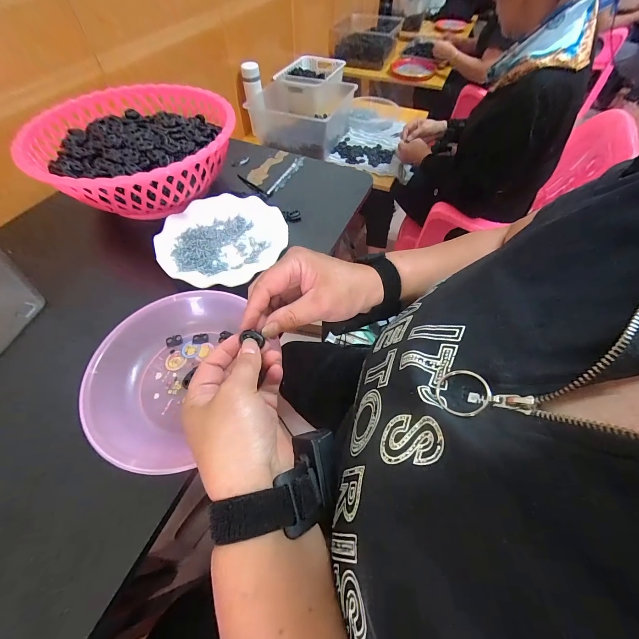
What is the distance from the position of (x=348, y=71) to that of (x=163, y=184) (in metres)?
1.342

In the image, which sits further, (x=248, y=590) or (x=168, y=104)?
(x=168, y=104)

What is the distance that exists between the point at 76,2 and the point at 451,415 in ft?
3.806

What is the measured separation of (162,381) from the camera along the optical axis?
331 millimetres

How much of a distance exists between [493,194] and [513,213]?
9.0cm

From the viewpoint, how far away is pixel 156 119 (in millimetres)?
478

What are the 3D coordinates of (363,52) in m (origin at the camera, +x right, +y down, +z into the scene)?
(0.197, -1.189, 1.328)

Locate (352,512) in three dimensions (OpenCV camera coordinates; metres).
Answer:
(0.020, 0.117, 0.181)

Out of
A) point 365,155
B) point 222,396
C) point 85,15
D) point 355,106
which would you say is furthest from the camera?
point 355,106

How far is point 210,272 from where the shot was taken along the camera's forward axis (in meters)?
0.410

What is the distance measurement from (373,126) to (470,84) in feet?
2.017

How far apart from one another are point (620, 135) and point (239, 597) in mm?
1256

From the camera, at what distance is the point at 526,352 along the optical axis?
16.8cm

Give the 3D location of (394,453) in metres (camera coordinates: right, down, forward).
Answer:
(0.044, 0.078, 0.174)

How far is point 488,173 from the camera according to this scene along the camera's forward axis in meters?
0.821

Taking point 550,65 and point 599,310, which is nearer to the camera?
point 599,310

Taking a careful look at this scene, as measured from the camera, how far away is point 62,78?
0.608 m

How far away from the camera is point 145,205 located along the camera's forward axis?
42.2cm

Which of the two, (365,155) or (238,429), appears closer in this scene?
(238,429)

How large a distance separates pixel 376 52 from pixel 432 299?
163.3cm

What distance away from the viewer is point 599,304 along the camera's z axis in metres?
0.160

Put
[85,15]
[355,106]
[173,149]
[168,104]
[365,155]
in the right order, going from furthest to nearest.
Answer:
[355,106]
[365,155]
[85,15]
[168,104]
[173,149]

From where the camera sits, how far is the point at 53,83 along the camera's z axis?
23.91 inches
